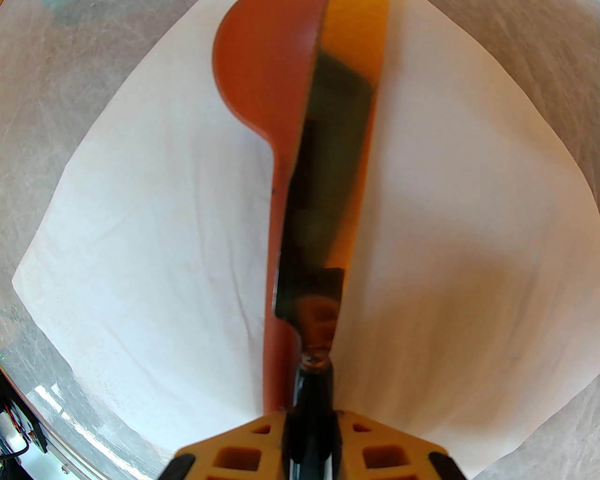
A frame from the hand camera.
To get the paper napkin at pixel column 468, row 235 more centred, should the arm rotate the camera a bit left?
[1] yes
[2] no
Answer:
2
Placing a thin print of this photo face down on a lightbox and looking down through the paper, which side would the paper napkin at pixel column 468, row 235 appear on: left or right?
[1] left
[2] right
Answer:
1
